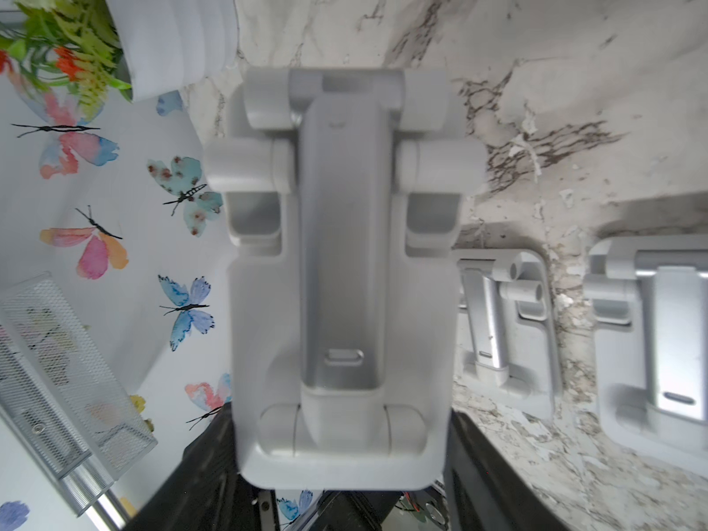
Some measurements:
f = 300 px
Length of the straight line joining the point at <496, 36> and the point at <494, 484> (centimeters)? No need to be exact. 18 centimeters
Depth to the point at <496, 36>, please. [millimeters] 158 millimeters
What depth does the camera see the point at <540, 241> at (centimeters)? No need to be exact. 19 centimeters
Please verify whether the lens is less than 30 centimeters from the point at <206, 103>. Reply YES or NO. NO
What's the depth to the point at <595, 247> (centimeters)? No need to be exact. 16 centimeters
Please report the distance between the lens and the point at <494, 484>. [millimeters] 72 millimeters
